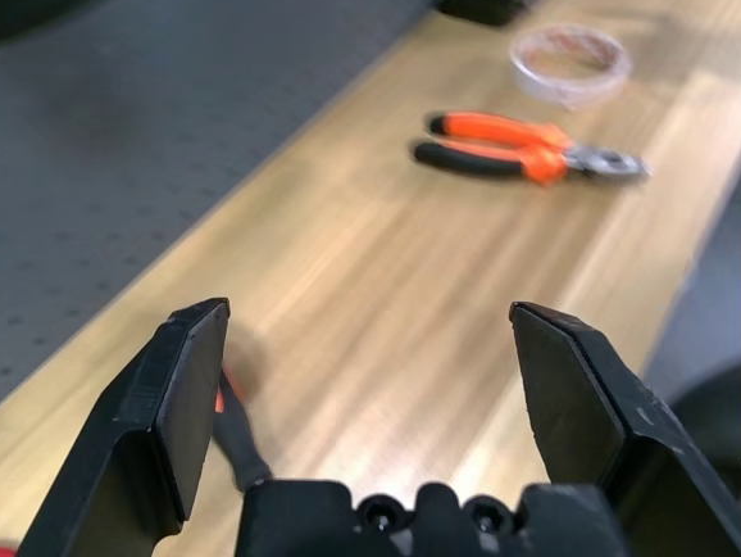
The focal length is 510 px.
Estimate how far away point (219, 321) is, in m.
0.124
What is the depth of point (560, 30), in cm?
44.4
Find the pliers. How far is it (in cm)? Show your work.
Position in the image: (513, 148)
Edges: (443, 139), (646, 168)
Size in pixels = √((646 − 443)² + (168 − 139)²) = 205 px
True size ≈ 13.8 cm
Distance from the camera = focal length × true size / size in pixels = 510 × 13.8 / 205 = 34.3 cm
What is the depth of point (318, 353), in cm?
29.1
